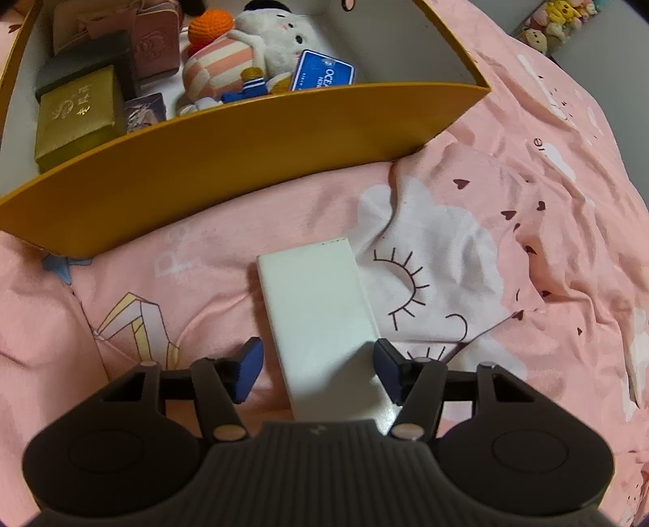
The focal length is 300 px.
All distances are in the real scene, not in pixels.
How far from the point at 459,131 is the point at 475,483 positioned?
308 millimetres

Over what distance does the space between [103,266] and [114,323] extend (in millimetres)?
39

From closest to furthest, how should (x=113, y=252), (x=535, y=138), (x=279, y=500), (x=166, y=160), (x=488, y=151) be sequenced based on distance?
1. (x=279, y=500)
2. (x=166, y=160)
3. (x=113, y=252)
4. (x=488, y=151)
5. (x=535, y=138)

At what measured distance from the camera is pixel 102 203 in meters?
0.120

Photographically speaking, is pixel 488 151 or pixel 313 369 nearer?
pixel 313 369

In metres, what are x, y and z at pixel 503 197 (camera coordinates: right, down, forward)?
(0.148, -0.060, 0.206)

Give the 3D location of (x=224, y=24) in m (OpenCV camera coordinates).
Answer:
(-0.070, -0.186, 0.163)

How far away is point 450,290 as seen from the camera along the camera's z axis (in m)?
0.199

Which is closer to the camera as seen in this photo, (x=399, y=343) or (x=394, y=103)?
(x=394, y=103)

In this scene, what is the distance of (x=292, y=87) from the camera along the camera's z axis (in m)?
0.163

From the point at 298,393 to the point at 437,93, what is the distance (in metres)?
0.187

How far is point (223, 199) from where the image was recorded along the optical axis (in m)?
0.189

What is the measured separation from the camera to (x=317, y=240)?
19.7cm

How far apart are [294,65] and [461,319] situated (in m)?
0.213

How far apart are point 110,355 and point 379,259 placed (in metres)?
0.196

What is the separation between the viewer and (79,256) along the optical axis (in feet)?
0.514

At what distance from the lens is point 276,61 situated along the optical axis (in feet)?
0.569

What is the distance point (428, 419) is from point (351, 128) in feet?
0.505

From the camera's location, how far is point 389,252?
20.2 centimetres

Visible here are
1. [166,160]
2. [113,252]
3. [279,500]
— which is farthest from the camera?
[113,252]

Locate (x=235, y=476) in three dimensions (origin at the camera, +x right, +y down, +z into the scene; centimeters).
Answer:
(-1.4, 3.5, 4.2)

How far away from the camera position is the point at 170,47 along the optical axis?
0.172 metres

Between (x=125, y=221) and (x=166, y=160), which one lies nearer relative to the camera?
(x=166, y=160)
